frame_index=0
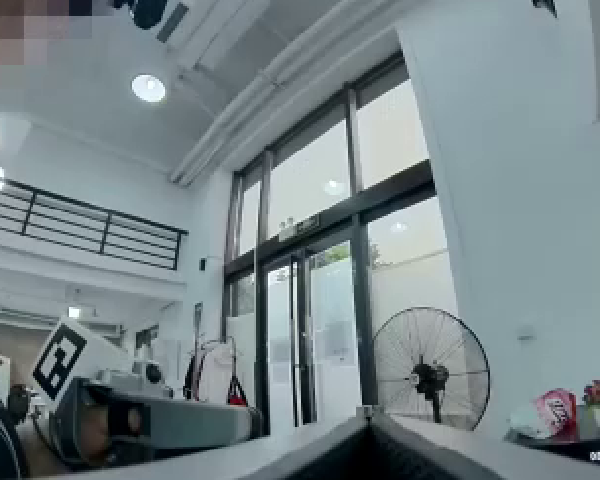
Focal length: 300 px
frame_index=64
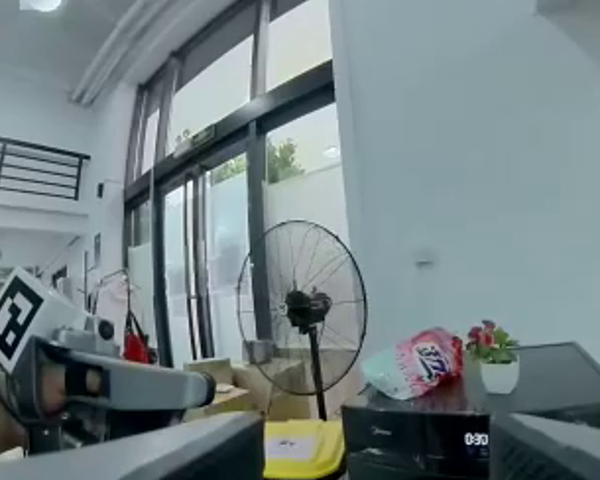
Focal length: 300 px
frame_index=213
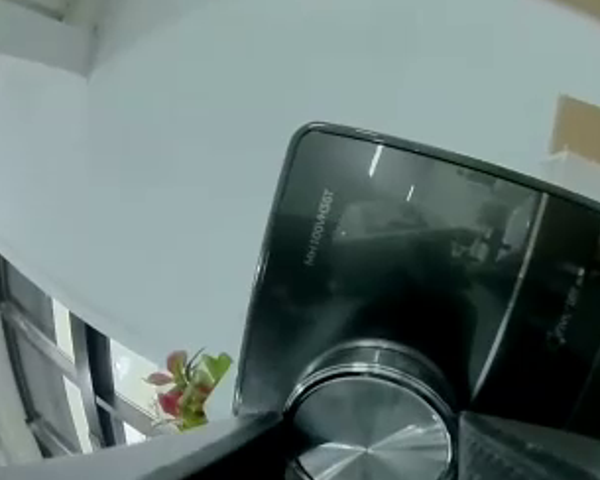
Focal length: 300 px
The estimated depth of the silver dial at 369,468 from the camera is 0.3 ft.
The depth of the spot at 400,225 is 0.3 ft.
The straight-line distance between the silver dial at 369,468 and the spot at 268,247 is 0.3 ft.
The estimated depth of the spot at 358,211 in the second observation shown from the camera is 4.9 ft.
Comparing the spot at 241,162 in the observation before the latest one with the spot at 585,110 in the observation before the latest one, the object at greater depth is the spot at 241,162 in the observation before the latest one.
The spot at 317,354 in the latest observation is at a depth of 0.4 ft.
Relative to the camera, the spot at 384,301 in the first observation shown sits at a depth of 7.9 ft.
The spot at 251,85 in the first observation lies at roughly 13.0 ft from the camera.
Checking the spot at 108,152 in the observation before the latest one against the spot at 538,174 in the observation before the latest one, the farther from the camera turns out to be the spot at 108,152 in the observation before the latest one.
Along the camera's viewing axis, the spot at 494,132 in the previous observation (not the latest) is 3.7 ft out.
